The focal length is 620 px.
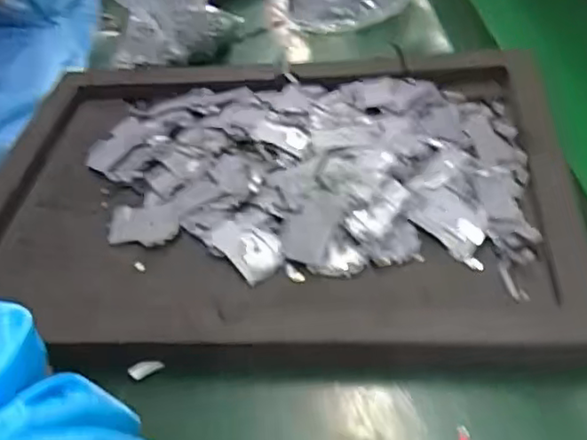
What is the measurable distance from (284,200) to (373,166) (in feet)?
0.21

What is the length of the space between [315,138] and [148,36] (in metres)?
0.23

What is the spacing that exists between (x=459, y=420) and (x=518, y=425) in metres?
0.03

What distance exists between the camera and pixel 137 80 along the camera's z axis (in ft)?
1.83

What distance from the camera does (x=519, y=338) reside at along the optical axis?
0.33m

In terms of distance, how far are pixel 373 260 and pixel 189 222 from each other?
0.424 feet

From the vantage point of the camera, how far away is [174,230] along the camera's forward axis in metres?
0.43

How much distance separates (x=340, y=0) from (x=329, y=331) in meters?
0.38

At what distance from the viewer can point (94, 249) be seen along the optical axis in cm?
44.2

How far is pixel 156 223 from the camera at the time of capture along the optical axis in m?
0.44

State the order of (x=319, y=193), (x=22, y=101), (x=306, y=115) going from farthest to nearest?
(x=22, y=101)
(x=306, y=115)
(x=319, y=193)

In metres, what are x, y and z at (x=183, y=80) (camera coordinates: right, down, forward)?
(-0.094, -0.122, 0.540)

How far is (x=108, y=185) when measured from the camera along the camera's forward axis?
0.48 meters

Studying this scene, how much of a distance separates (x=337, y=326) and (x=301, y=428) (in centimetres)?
5.5

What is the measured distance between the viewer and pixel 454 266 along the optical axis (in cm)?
38.5

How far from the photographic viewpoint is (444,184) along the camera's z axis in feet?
1.33

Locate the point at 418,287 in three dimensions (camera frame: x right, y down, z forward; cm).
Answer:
(7.6, 4.0, 37.6)

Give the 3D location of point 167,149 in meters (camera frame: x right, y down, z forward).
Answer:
(-0.096, -0.056, 0.487)

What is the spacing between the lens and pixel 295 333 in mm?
356

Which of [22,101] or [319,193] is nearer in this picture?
[319,193]

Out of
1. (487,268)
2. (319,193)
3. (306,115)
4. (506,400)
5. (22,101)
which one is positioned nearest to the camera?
(506,400)

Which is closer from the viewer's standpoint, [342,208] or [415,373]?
[415,373]

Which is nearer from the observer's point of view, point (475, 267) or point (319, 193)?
point (475, 267)
